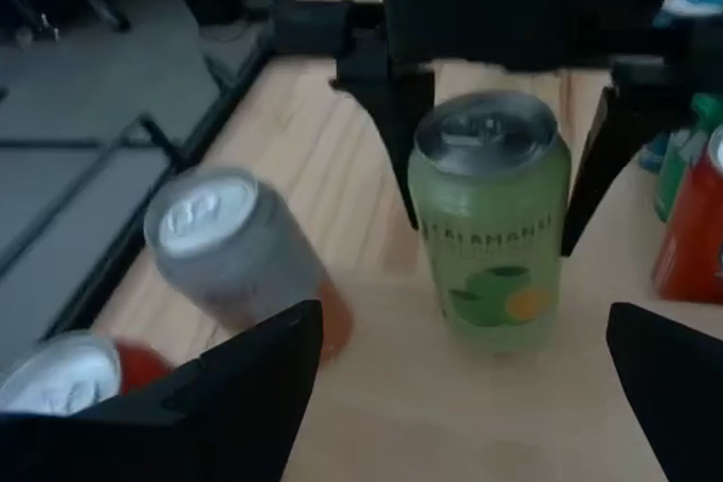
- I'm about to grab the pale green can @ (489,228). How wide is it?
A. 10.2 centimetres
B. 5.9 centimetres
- B
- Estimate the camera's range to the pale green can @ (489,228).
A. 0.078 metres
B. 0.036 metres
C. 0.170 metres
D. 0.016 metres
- C
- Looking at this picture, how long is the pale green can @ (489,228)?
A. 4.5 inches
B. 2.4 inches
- A
